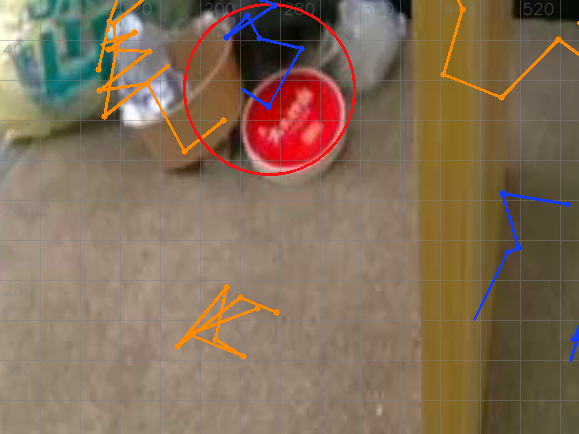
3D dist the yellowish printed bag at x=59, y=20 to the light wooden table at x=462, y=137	65 centimeters.
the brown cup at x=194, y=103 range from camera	82 centimeters.
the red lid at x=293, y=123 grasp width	12 centimeters.
